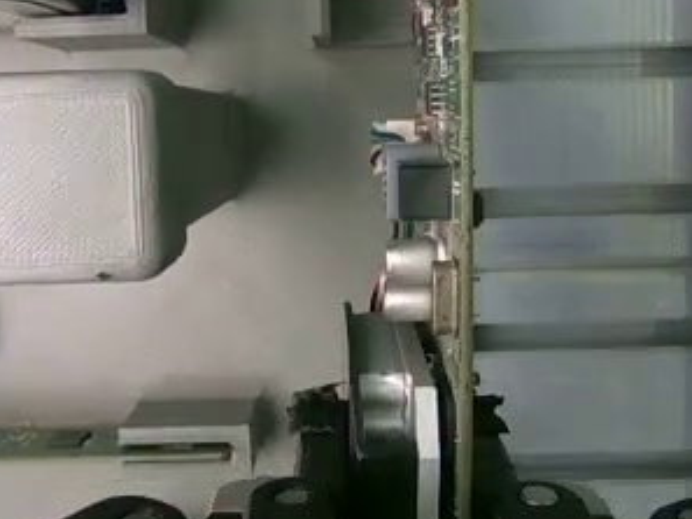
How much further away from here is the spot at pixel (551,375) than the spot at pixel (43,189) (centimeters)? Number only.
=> 15.4
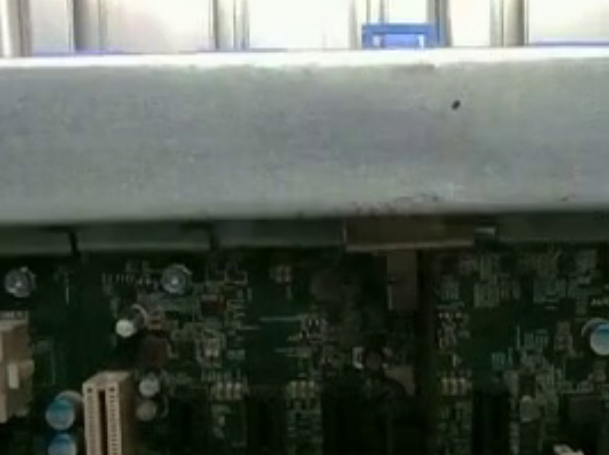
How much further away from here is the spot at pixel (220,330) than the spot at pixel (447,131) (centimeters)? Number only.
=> 15.4
